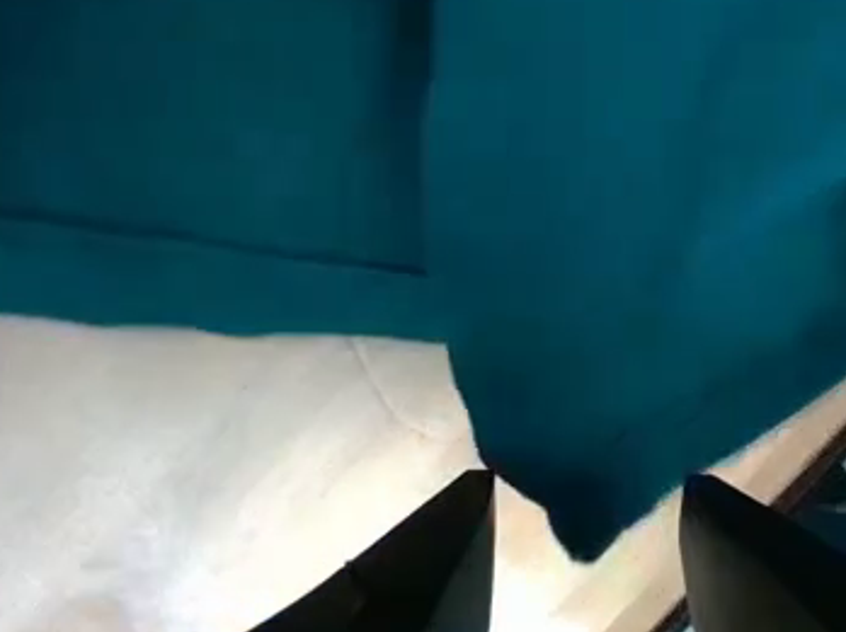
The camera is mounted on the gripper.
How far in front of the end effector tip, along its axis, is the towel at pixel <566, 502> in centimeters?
Approximately 2.5 cm

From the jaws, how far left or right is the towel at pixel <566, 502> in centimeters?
Left by 0.1 cm

